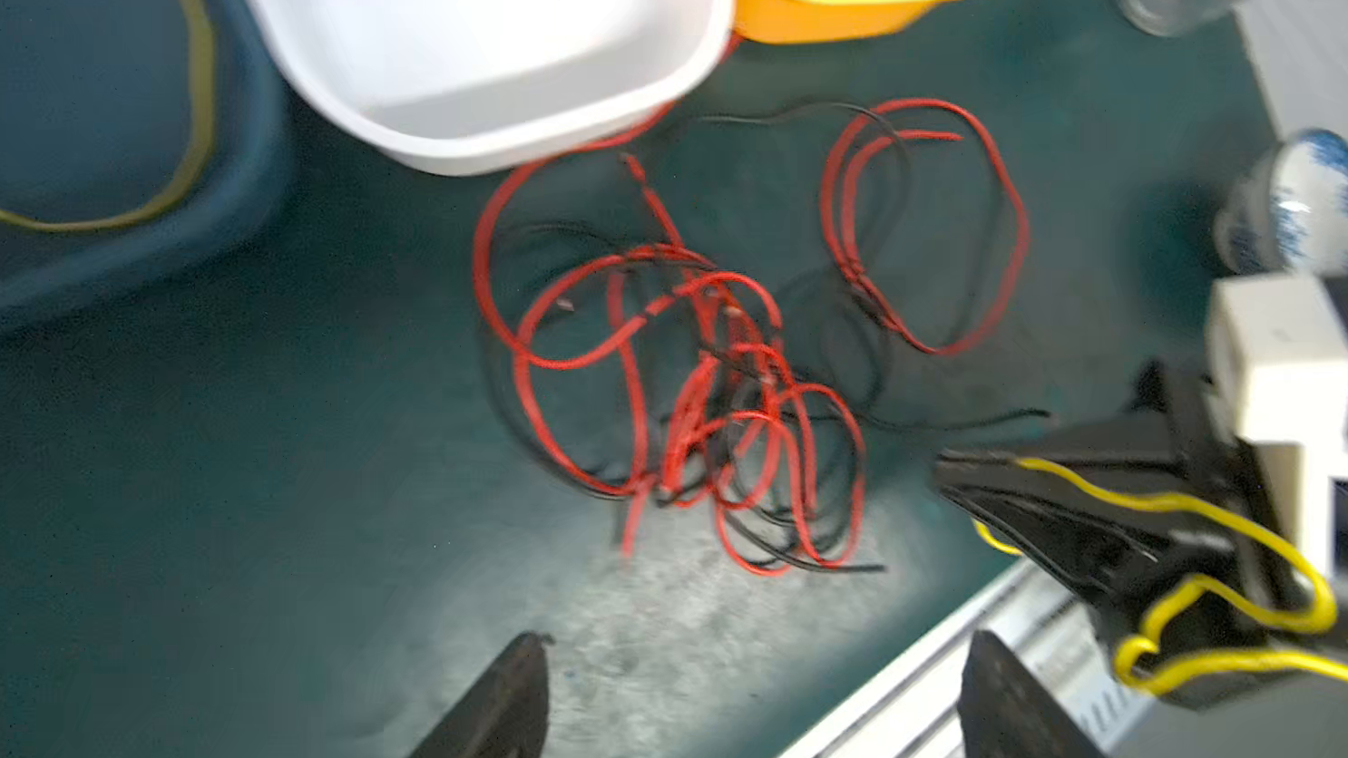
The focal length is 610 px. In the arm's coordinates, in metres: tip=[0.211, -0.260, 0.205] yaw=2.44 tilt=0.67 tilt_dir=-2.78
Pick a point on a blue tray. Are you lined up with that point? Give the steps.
Blue tray: pixel (38, 32)
Going straight down, the gripper lands at: (583, 494)
Error right in the image ≈ -0.196 m
Error up in the image ≈ 0.164 m
Image right, in the arm's axes = (cos(yaw), sin(yaw)) = (cos(2.44), sin(2.44)) = (-0.764, 0.645)
Image up, in the arm's axes = (-sin(yaw), cos(yaw)) = (-0.645, -0.764)
Move = error right × image right + error up × image up = -0.196 × (-0.764, 0.645) + 0.164 × (-0.645, -0.764) = (0.044, -0.252) m
New position = tip + move = (0.211, -0.260) + (0.044, -0.252) = (0.255, -0.512) m
Distance to move = √(0.044² + (-0.252)²) = 0.256 m
Lined up (within 0.02 m)? 0.256 ≥ 0.02, so no
